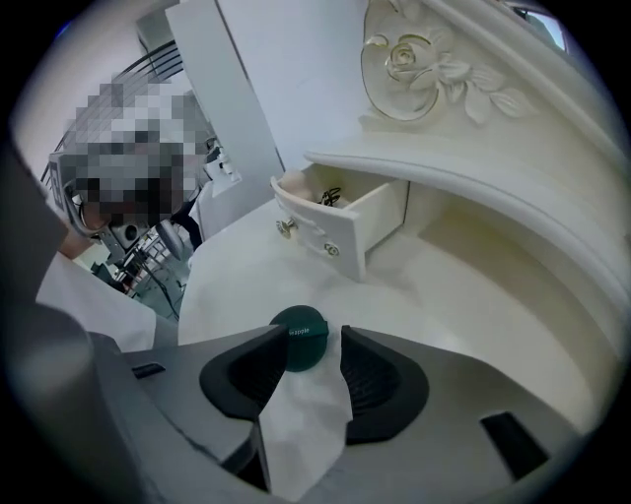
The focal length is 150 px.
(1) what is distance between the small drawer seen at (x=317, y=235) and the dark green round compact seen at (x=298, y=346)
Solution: Between the small drawer seen at (x=317, y=235) and the dark green round compact seen at (x=298, y=346), the distance is 4 inches.
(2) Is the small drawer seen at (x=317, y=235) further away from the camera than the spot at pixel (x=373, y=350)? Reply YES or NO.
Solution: YES.
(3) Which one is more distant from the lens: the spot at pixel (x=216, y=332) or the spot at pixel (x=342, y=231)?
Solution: Out of the spot at pixel (x=216, y=332) and the spot at pixel (x=342, y=231), the one further from the camera is the spot at pixel (x=216, y=332).
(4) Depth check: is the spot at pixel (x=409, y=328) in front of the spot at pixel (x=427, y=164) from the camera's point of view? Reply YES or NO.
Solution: NO.
